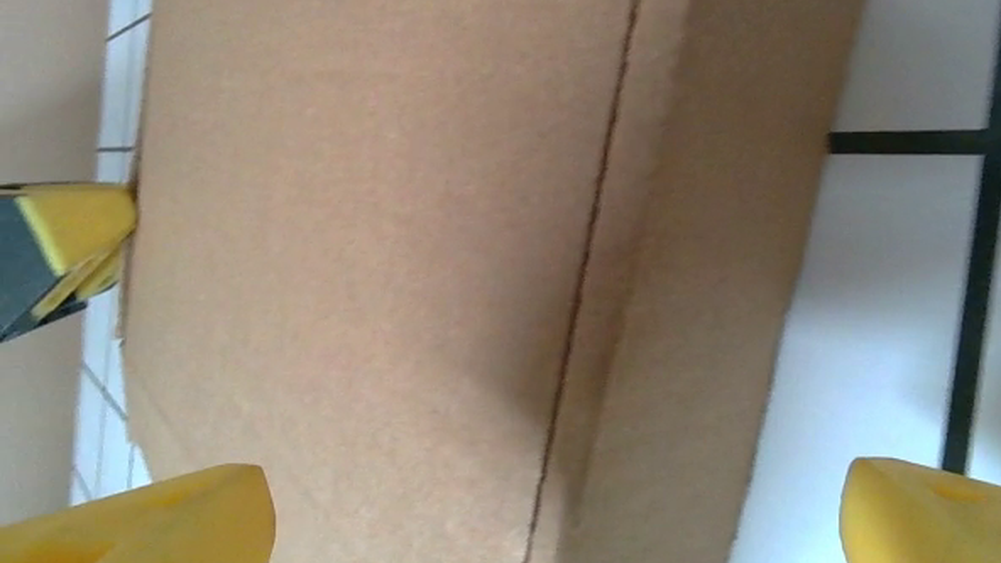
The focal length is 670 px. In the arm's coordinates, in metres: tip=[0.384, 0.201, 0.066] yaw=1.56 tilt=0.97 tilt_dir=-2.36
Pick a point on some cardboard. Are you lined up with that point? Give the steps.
Cardboard: pixel (479, 176)
Going straight down, the gripper lands at: (568, 494)
Offset right in the picture ≈ -0.014 m
Offset up in the picture ≈ 0.048 m
Picture right, in the arm's axes = (cos(yaw), sin(yaw)) = (cos(1.56), sin(1.56)) = (0.011, 1.000)
Picture up, in the arm's axes = (-sin(yaw), cos(yaw)) = (-1.000, 0.011)
Move = offset right × picture right + offset up × picture up = -0.014 × (0.011, 1.000) + 0.048 × (-1.000, 0.011) = (-0.048, -0.013) m
Target = tip + move = (0.384, 0.201) + (-0.048, -0.013) = (0.336, 0.188) m
Distance to move = √((-0.048)² + (-0.013)²) = 0.050 m
Lined up (within 0.02 m)? 0.050 ≥ 0.02, so no
